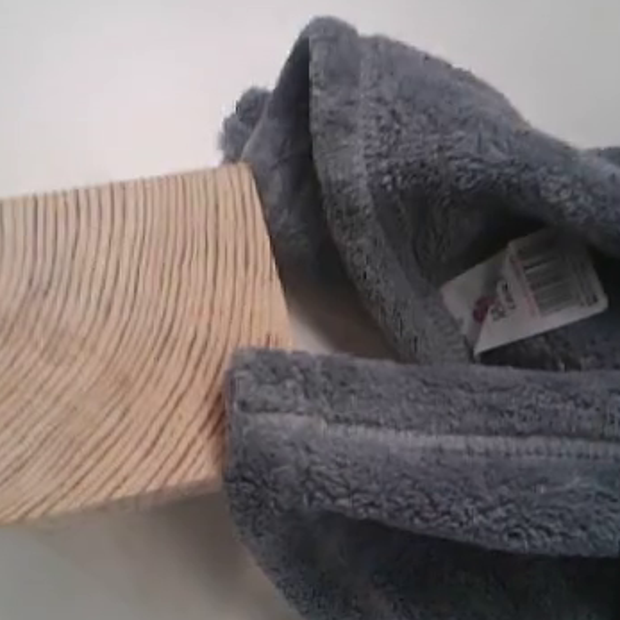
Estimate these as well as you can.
(1) To keep a napkin apart from the towel @ (544, 461), which side of the photo, right or left, should it be placed on?
Solution: Left
(2) Where should a highlight box go to cover the towel @ (544, 461), right or left?
Solution: Right
